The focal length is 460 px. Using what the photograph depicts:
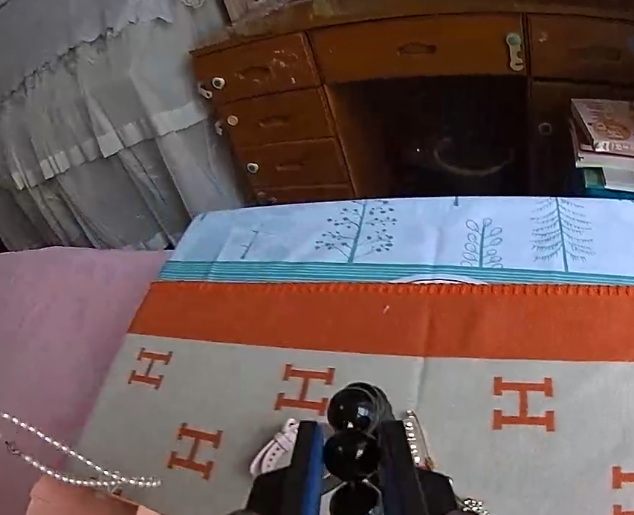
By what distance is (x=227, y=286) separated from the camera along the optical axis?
48.0cm

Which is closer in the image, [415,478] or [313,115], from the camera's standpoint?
[415,478]

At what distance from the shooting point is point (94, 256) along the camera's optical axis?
0.87 m

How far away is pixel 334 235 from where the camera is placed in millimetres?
491

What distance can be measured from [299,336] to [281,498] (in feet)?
1.05

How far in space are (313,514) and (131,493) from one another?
33.6 cm

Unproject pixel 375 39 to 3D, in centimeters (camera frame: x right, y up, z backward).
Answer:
(12.5, 50.8, -95.9)

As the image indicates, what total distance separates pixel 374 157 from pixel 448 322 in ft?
3.49

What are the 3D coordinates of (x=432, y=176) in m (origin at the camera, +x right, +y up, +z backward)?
(0.336, 0.245, -1.306)

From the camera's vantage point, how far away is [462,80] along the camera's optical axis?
110.3 centimetres

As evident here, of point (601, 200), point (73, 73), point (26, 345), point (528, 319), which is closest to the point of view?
point (528, 319)

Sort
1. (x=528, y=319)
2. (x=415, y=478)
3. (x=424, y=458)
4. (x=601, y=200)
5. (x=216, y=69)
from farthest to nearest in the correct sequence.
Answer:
(x=216, y=69), (x=601, y=200), (x=528, y=319), (x=424, y=458), (x=415, y=478)

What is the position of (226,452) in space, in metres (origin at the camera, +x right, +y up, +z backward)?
(-0.075, -0.155, -0.338)

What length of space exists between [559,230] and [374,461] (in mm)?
376

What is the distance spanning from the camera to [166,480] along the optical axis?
334 millimetres

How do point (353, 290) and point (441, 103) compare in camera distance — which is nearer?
point (353, 290)

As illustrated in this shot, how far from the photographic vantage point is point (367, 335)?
15.02 inches

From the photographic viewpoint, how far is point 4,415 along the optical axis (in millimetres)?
630

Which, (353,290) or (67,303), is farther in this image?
(67,303)

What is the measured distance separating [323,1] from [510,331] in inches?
44.42

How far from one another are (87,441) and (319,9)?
1099mm

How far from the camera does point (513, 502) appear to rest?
0.24 m

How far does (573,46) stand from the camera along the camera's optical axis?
0.79 m
